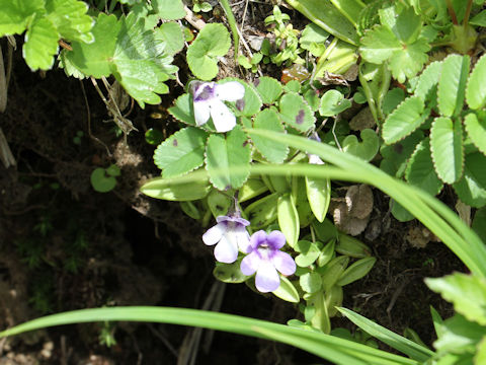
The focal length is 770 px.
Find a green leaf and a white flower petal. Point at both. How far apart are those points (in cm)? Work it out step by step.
Green leaf: at (178, 188), depth ≈ 27.4 cm
White flower petal: at (222, 117), depth ≈ 25.0 cm
Difference in the image plane ≈ 2.8 cm
Depth difference = 27.4 - 25.0 = 2.4 cm
Total distance = √(difference in the image plane² + depth difference²) = √(2.8² + 2.4²) = 3.7 cm
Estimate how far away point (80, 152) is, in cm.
32.1
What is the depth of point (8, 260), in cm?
35.6
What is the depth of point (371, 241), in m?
0.28
